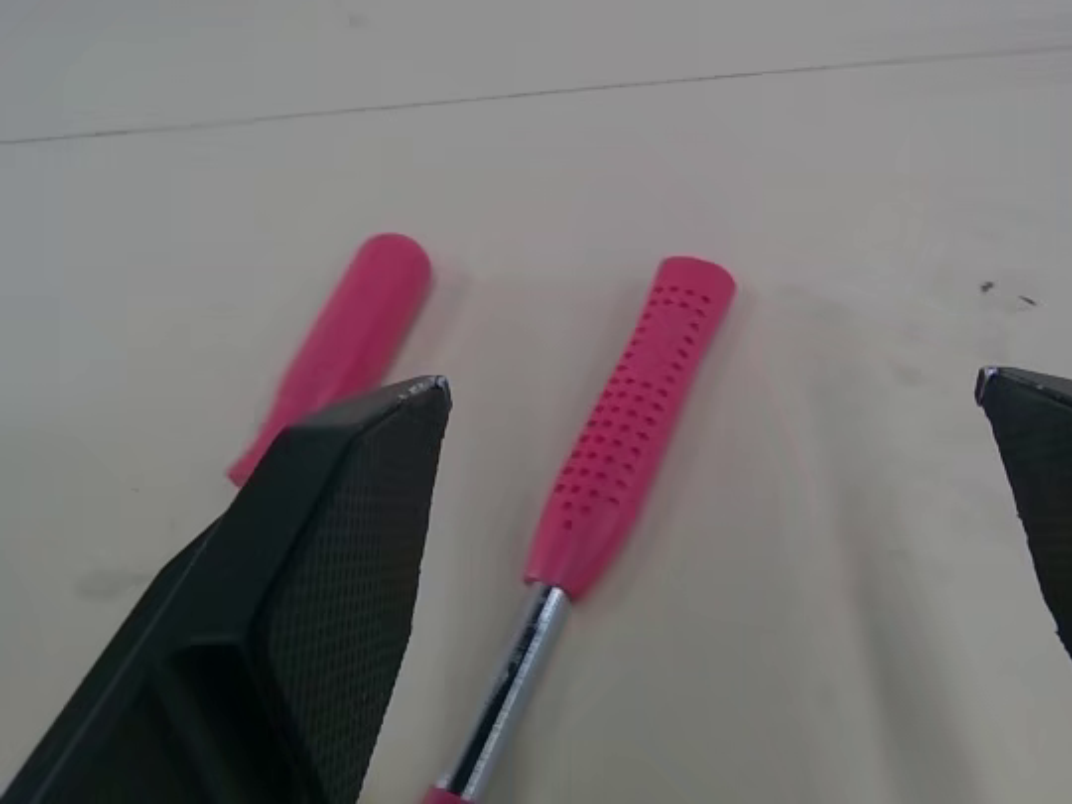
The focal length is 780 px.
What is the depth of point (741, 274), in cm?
23.7
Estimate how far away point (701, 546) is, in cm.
18.0
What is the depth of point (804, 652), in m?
0.162
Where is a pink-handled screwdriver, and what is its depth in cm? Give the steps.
Location: (610, 467)
Edge pixels: (540, 520), (614, 553)
Apparent span = sqrt((614 - 540)**2 + (553 - 520)**2) = 81 px
Real span ~ 1.9 cm
Depth = focal length * real span / apparent span = 780 * 1.9 / 81 = 18.3 cm
